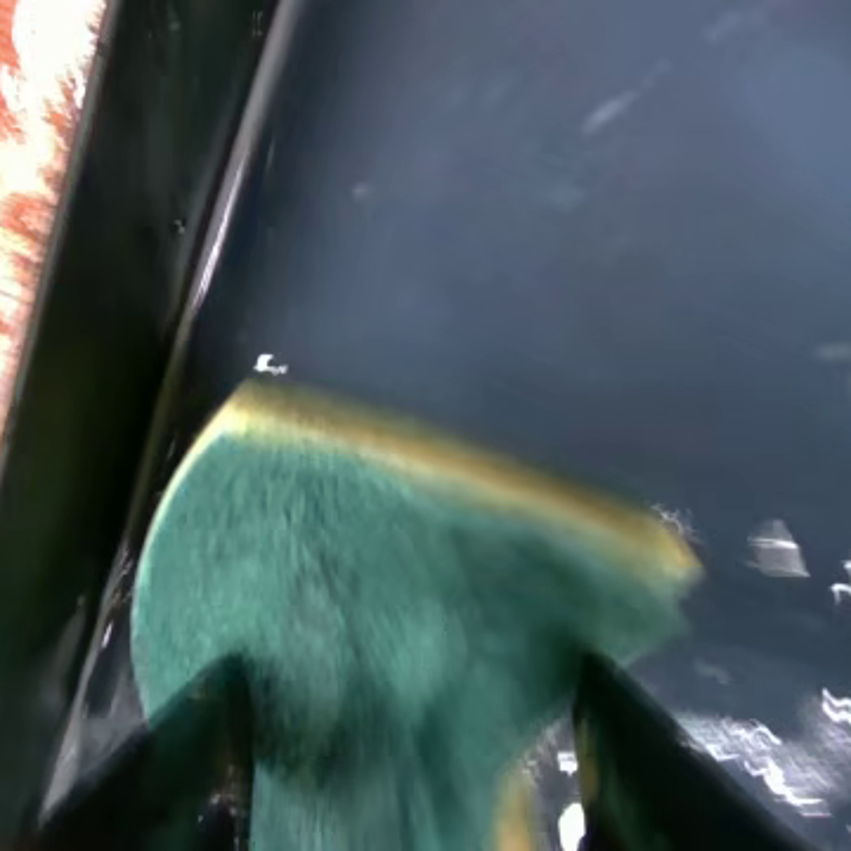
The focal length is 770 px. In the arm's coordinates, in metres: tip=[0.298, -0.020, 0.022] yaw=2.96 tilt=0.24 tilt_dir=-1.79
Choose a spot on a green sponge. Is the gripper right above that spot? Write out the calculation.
Green sponge: pixel (365, 589)
Spot straight below the gripper: (406, 698)
Gap right in the picture ≈ -0.005 m
Gap up in the picture ≈ 0.015 m
Picture right, in the arm's axes = (cos(yaw), sin(yaw)) = (cos(2.96), sin(2.96)) = (-0.984, 0.181)
Picture up, in the arm's axes = (-sin(yaw), cos(yaw)) = (-0.181, -0.984)
Move = gap right × picture right + gap up × picture up = -0.005 × (-0.984, 0.181) + 0.015 × (-0.181, -0.984) = (0.002, -0.016) m
Target = tip + move = (0.298, -0.020) + (0.002, -0.016) = (0.300, -0.036) m
Length of the move = √(0.002² + (-0.016)²) = 0.016 m
Lined up (within 0.02 m)? 0.016 < 0.02, so yes
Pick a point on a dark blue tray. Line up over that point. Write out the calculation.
Dark blue tray: pixel (651, 282)
Spot straight below the gripper: (406, 698)
Gap right in the picture ≈ 0.036 m
Gap up in the picture ≈ 0.050 m
Picture right, in the arm's axes = (cos(yaw), sin(yaw)) = (cos(2.96), sin(2.96)) = (-0.984, 0.181)
Picture up, in the arm's axes = (-sin(yaw), cos(yaw)) = (-0.181, -0.984)
Move = gap right × picture right + gap up × picture up = 0.036 × (-0.984, 0.181) + 0.050 × (-0.181, -0.984) = (-0.044, -0.043) m
Target = tip + move = (0.298, -0.020) + (-0.044, -0.043) = (0.254, -0.063) m
Length of the move = √((-0.044)² + (-0.043)²) = 0.062 m
Lined up before moving (within 0.02 m)? 0.062 ≥ 0.02, so no
